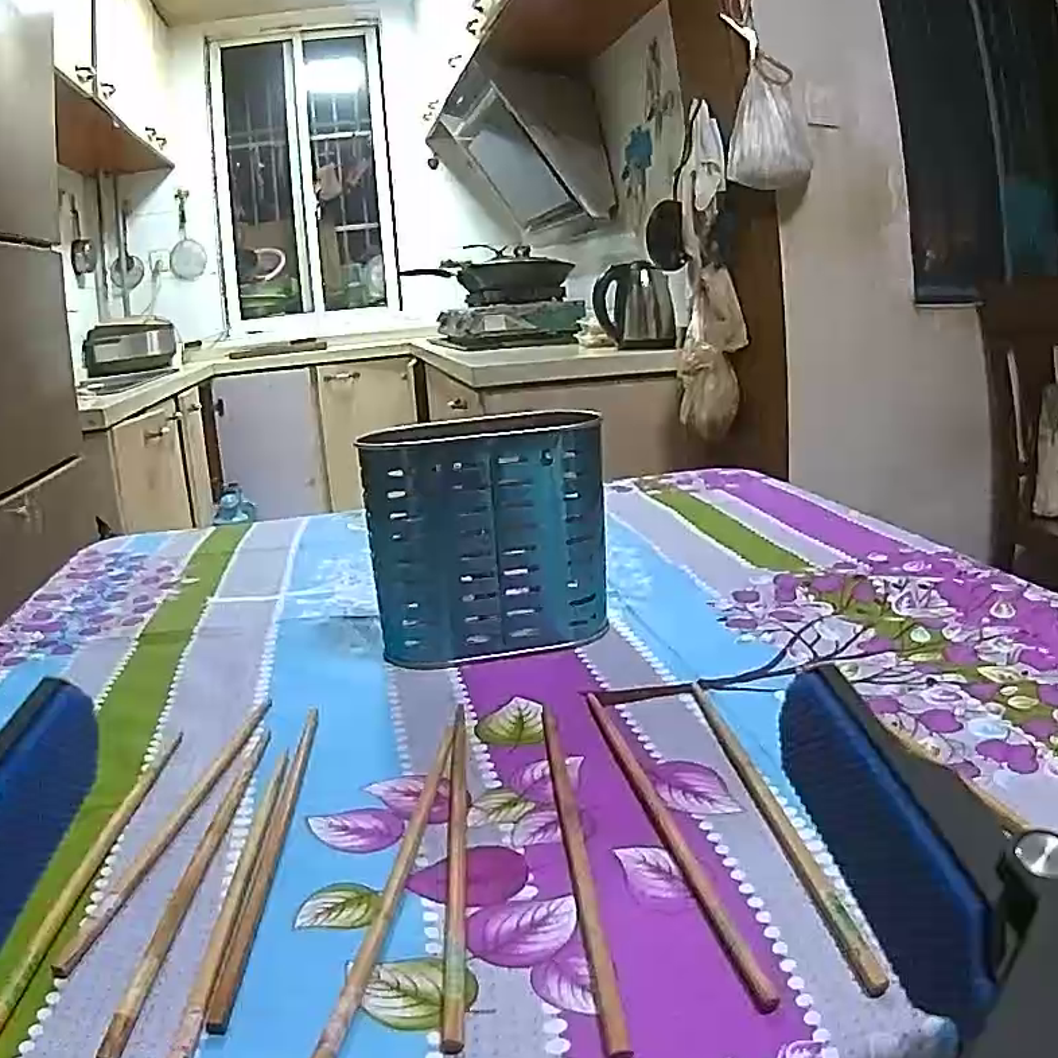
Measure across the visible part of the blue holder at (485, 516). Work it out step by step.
True span ≈ 14.4 cm
Edge pixels: (372, 552), (603, 524)
Apparent span = √((603 - 372)² + (552 - 524)²) = 233 px
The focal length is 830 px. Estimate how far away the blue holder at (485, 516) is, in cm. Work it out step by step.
Distance = focal length × true span / apparent span = 830 × 14.4 / 233 = 51.3 cm
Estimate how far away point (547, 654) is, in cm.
49.8
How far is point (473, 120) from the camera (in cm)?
262.9
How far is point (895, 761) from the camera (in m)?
0.082
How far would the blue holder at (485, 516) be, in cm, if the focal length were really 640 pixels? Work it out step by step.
Distance = focal length × true span / apparent span = 640 × 14.4 / 233 = 39.6 cm
